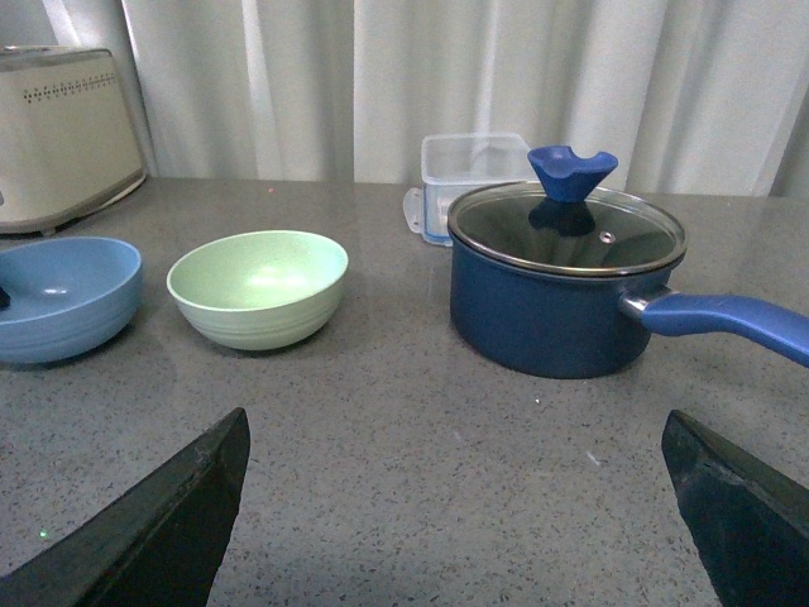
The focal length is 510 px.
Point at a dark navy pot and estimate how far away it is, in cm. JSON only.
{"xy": [561, 280], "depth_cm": 29.9}
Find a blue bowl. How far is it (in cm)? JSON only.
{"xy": [63, 297], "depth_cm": 42.3}
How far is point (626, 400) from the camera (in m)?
0.329
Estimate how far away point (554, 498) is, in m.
0.263
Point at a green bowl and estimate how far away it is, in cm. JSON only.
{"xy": [259, 287], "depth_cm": 42.7}
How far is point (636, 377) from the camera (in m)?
0.350
